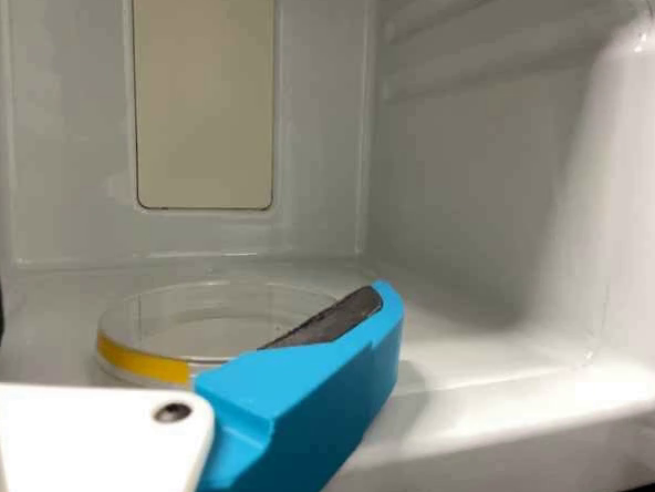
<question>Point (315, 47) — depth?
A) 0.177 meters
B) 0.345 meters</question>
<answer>B</answer>
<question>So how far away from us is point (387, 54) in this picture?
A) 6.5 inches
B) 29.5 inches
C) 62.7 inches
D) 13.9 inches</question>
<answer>D</answer>
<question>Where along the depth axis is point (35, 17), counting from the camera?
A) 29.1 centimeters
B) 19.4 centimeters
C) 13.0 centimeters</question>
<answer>A</answer>
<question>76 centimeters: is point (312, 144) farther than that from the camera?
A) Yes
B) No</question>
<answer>B</answer>
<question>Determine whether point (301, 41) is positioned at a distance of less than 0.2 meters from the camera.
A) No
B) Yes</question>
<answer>A</answer>
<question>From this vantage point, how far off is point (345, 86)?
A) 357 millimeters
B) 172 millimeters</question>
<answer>A</answer>
